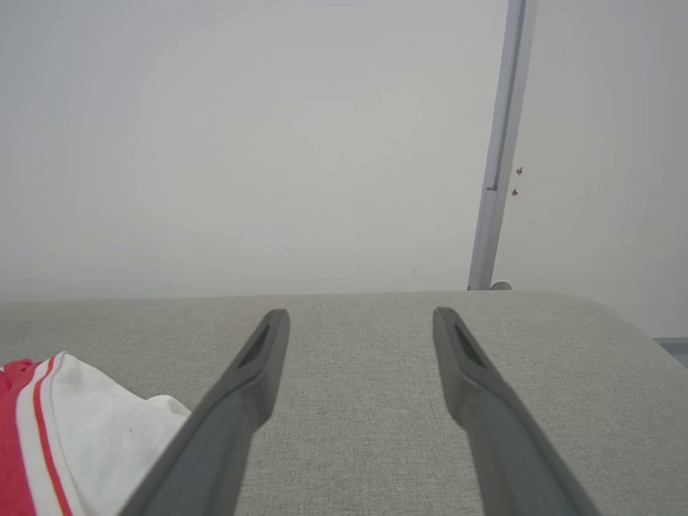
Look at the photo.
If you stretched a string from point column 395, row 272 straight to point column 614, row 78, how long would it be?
About 472 millimetres, straight-line.
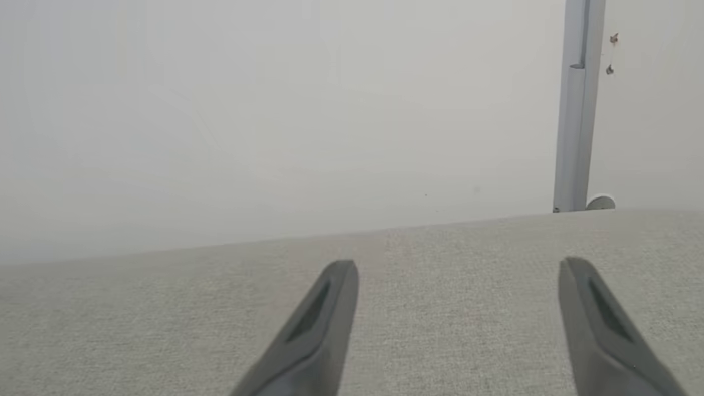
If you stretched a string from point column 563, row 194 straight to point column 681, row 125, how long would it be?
About 184 millimetres, straight-line.
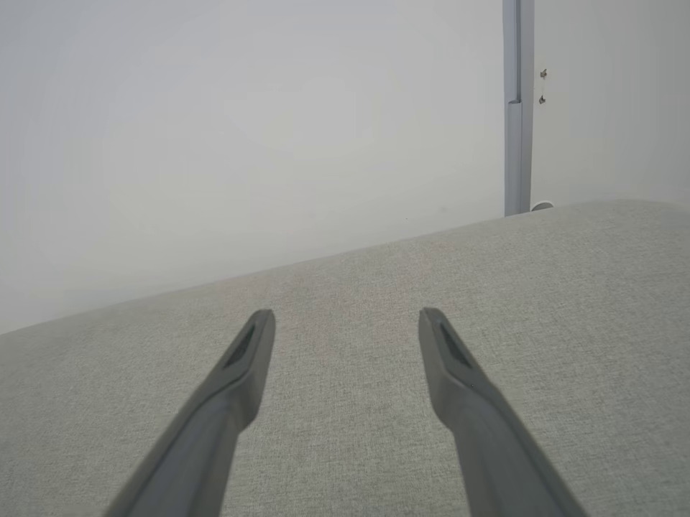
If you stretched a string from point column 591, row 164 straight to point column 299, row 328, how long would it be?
About 593 millimetres, straight-line.
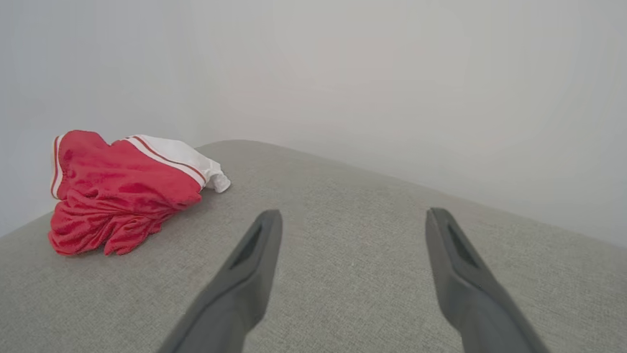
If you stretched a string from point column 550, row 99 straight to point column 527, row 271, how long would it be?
About 260 millimetres, straight-line.
